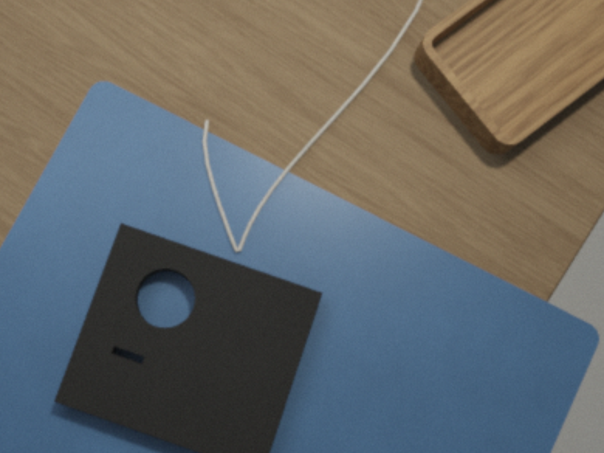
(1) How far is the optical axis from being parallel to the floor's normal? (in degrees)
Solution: 12
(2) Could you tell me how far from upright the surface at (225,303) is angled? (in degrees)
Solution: 90
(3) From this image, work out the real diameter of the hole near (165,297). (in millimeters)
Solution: 43
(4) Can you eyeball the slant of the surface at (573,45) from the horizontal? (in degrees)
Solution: 0
